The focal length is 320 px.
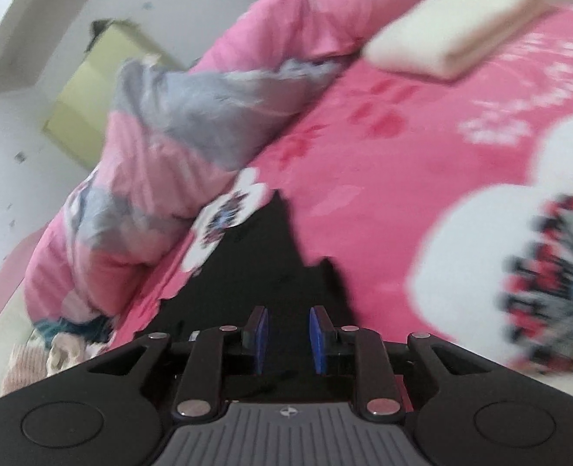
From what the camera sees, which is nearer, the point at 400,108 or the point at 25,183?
the point at 400,108

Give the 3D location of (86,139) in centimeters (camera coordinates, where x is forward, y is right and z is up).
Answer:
(208.0, -152.2, 71.4)

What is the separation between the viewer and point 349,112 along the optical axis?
49.7cm

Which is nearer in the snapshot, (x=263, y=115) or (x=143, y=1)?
(x=263, y=115)

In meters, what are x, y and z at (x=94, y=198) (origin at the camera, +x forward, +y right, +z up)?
(0.664, -0.446, 0.082)

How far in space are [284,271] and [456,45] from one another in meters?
0.31

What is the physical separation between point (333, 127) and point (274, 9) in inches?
15.03

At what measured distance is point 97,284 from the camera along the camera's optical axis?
2.299 feet

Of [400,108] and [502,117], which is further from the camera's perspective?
[400,108]

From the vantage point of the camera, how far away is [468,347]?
0.14 m

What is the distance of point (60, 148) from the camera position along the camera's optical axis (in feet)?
6.79

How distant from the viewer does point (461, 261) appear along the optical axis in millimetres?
178

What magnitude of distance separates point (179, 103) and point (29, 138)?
2148 millimetres

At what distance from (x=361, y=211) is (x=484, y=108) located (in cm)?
15.5

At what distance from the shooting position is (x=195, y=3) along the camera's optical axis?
2.09 metres

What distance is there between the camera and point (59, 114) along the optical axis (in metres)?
1.94

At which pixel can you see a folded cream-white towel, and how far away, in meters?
(457,21), 0.283 meters

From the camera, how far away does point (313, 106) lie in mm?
651
